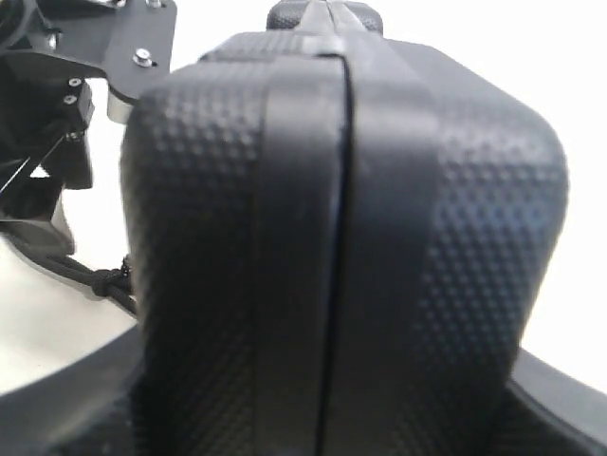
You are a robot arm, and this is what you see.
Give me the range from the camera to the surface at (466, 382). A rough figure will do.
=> 6cm.
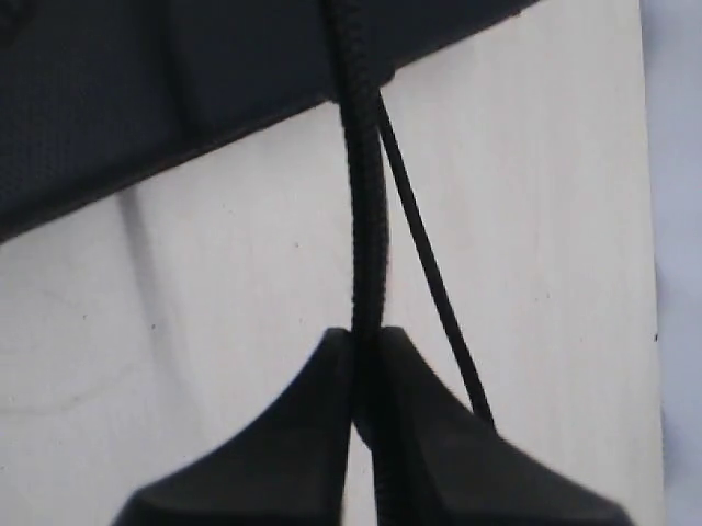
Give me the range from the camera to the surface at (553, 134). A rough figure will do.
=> 37cm.
